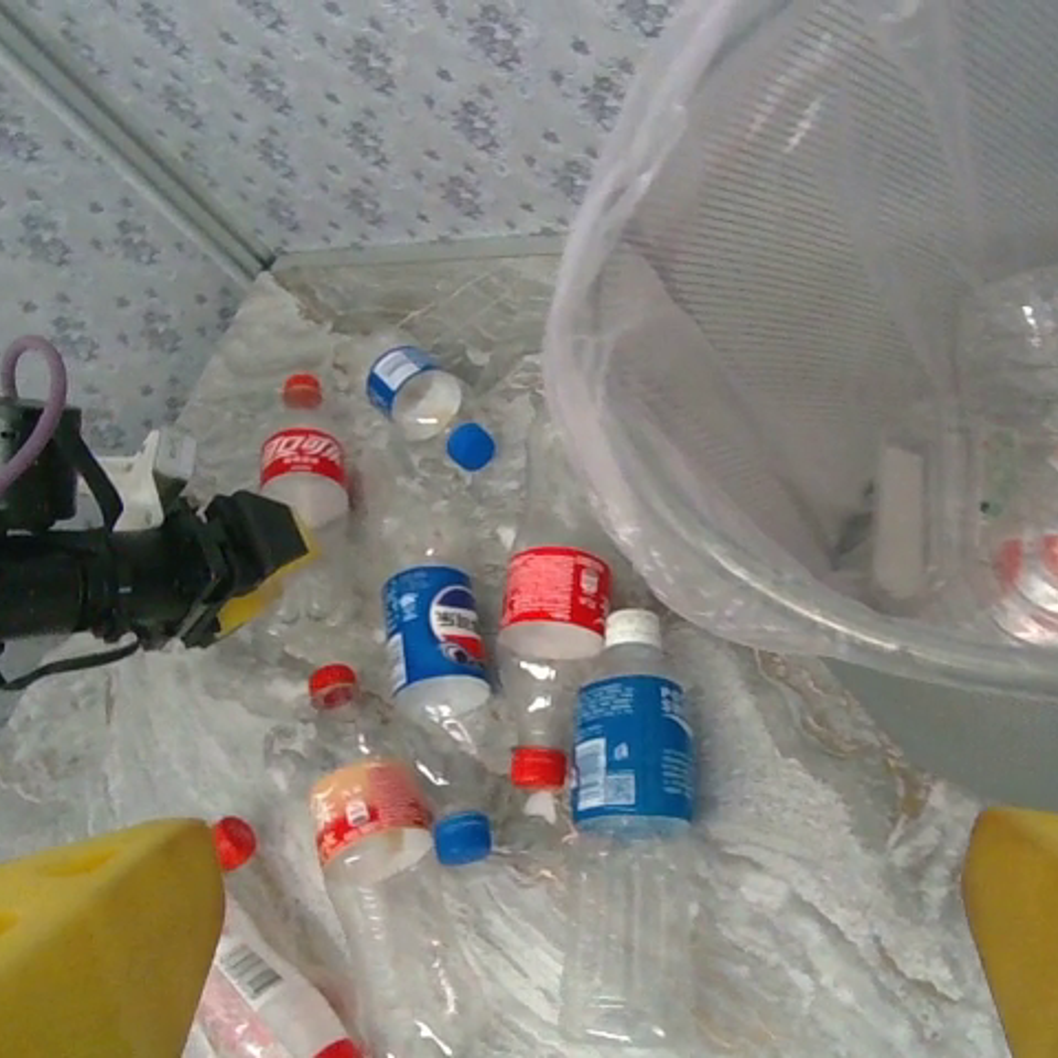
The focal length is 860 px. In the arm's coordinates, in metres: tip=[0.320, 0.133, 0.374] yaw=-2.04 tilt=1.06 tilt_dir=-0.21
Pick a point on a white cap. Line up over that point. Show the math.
White cap: at (633, 629)
Spot straight below the gripper: (933, 1010)
Offset right in the image ~ -0.111 m
Offset up in the image ~ 0.184 m
Image right, in the arm's axes = (cos(yaw), sin(yaw)) = (cos(-2.04), sin(-2.04)) = (-0.452, -0.892)
Image up, in the arm's axes = (-sin(yaw), cos(yaw)) = (0.892, -0.452)
Move = offset right * image right + offset up * image up = -0.111 * (-0.452, -0.892) + 0.184 * (0.892, -0.452) = (0.214, 0.016) m
Target = tip + move = (0.320, 0.133) + (0.214, 0.016) = (0.534, 0.149) m
Length of the move = sqrt(0.214**2 + 0.016**2) = 0.215 m
Lined up before moving (within 0.02 m)? 0.215 >= 0.02, so no
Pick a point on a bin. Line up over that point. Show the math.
Bin: at (759, 285)
Spot straight below the gripper: (933, 1010)
Offset right in the image ~ 0.009 m, after correcting for the viewing angle (in raw pixels, the point is left of the landing spot)
Offset up in the image ~ 0.223 m
Image right, in the arm's axes = (cos(yaw), sin(yaw)) = (cos(-2.04), sin(-2.04)) = (-0.452, -0.892)
Image up, in the arm's axes = (-sin(yaw), cos(yaw)) = (0.892, -0.452)
Move = offset right * image right + offset up * image up = 0.009 * (-0.452, -0.892) + 0.223 * (0.892, -0.452) = (0.195, -0.109) m
Target = tip + move = (0.320, 0.133) + (0.195, -0.109) = (0.515, 0.024) m
Length of the move = sqrt(0.195**2 + (-0.109)**2) = 0.223 m
Lined up before moving (within 0.02 m)? 0.223 >= 0.02, so no
